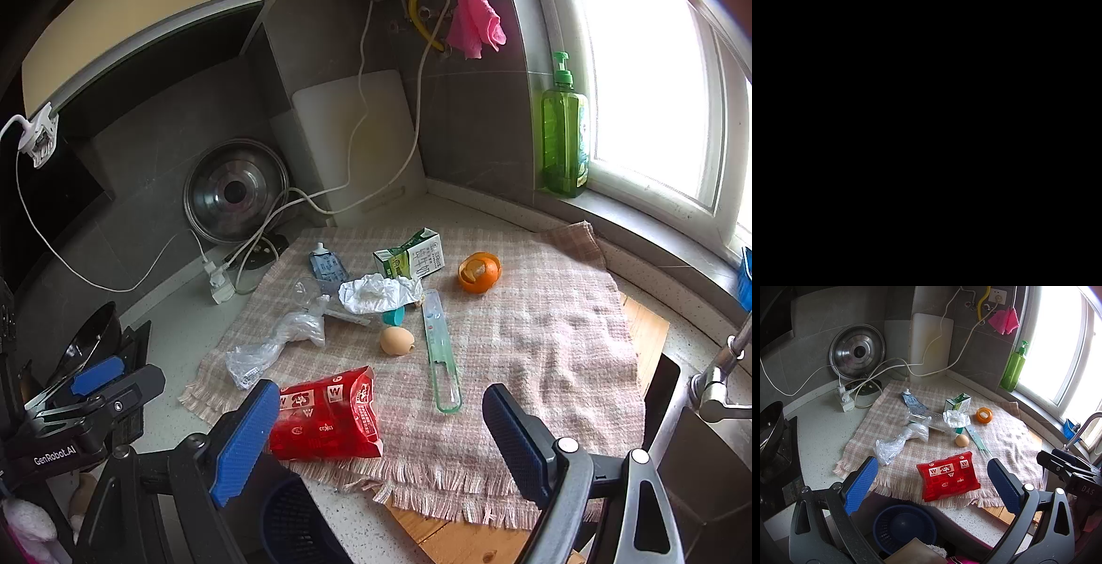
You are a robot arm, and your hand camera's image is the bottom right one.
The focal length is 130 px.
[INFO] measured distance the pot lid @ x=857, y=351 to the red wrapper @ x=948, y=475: 63.0cm
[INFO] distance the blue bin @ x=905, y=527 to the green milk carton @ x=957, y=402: 65.5cm
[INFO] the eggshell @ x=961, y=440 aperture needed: 4.6cm
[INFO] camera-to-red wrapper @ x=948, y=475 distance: 25.5cm
